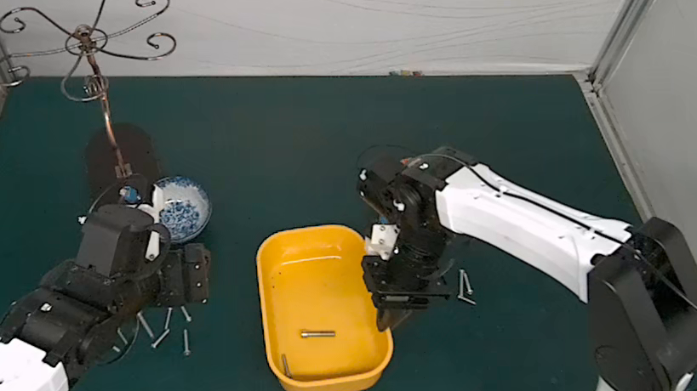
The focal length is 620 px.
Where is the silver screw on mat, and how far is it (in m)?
(167, 326), 0.909 m
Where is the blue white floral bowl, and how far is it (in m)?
(185, 206), 1.028 m
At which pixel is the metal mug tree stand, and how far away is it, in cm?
(88, 77), 92.8 cm
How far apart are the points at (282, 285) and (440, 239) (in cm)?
32.1
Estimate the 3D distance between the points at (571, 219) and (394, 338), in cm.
34.0
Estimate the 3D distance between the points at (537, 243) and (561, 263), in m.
0.027
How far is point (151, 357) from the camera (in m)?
0.891
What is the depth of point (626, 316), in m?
0.477
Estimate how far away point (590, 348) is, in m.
0.520
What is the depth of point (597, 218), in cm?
54.9
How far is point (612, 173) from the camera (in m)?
1.105
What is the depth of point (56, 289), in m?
0.606
